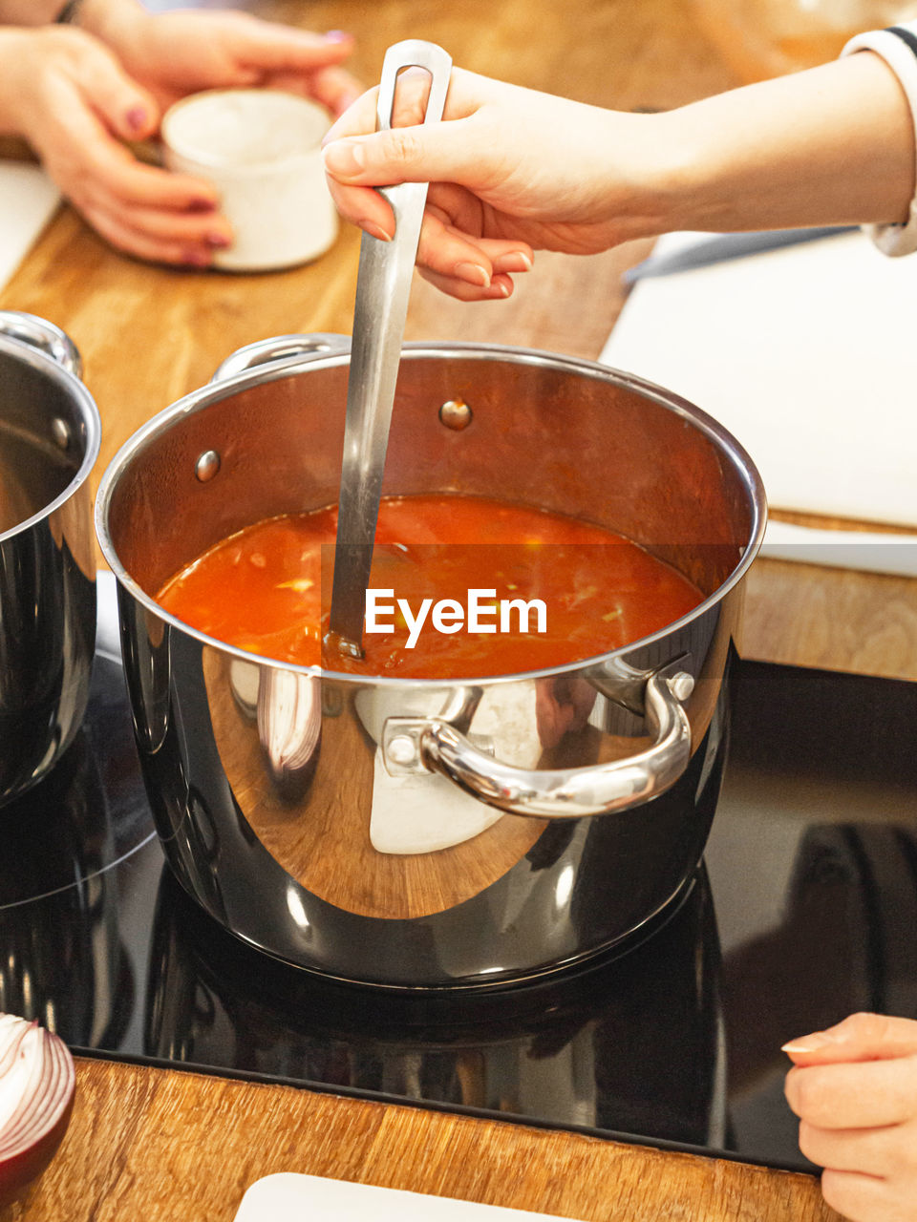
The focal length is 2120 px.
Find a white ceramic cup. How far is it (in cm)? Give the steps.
Position in the image: (257, 171)
Endpoints: (208, 91), (309, 260)
Size in the image = sqrt((309 - 208)**2 + (260 - 91)**2) = 197 px
Physical size ~ 10.3 cm
Depth = focal length * physical size / size in the image = 2120 * 10.3 / 197 = 110.8 cm
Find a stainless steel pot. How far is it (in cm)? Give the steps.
Position in the image: (405, 756)
Endpoints: (405, 351), (463, 986)
Size in the image = sqrt((463 - 405)**2 + (986 - 351)**2) = 638 px
Physical size ~ 20.6 cm
Depth = focal length * physical size / size in the image = 2120 * 20.6 / 638 = 68.5 cm
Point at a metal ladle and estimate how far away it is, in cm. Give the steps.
Position in the image: (379, 357)
Endpoints: (340, 650), (414, 39)
Size in the image = sqrt((414 - 340)**2 + (650 - 39)**2) = 615 px
Physical size ~ 20.7 cm
Depth = focal length * physical size / size in the image = 2120 * 20.7 / 615 = 71.4 cm
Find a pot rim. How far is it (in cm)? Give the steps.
Position in the image: (433, 352)
Endpoints: (95, 498), (760, 489)
Size in the image = sqrt((760 - 95)**2 + (498 - 489)**2) = 665 px
Physical size ~ 23.3 cm
Depth = focal length * physical size / size in the image = 2120 * 23.3 / 665 = 74.3 cm
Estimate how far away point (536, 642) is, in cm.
76.2
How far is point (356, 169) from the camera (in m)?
0.735
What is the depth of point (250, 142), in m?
1.130
